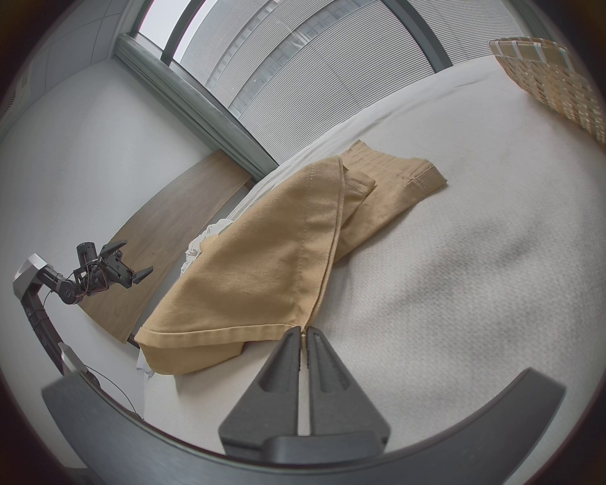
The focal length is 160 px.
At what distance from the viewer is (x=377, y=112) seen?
391 millimetres

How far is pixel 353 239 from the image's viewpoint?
115 millimetres

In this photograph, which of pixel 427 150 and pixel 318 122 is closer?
pixel 427 150

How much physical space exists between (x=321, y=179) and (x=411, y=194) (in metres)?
0.066

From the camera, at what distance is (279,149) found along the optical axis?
4.196 feet

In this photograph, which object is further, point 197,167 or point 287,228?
point 197,167

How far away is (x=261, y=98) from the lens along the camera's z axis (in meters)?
0.983

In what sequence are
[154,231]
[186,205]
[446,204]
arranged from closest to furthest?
1. [446,204]
2. [154,231]
3. [186,205]

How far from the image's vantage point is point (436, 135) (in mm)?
129

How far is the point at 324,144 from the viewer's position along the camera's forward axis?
516mm

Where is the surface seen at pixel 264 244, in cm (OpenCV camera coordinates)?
(-2.7, 0.1, 11.3)

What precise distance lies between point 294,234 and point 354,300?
6.0cm

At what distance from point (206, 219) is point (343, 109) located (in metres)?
1.202

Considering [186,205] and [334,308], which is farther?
[186,205]

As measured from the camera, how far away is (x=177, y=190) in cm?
92.0

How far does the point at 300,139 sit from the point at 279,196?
131.3 cm

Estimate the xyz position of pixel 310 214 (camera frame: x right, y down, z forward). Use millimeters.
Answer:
(6, -20, 115)

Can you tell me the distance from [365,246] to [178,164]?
4.808 feet

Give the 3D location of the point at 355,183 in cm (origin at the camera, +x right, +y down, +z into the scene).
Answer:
(4.6, -5.3, 13.5)

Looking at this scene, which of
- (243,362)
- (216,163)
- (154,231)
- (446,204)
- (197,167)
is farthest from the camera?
(216,163)

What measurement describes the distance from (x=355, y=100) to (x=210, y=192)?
120.0cm

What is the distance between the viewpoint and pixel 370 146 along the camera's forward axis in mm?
231

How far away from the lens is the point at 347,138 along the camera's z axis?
1.131 feet
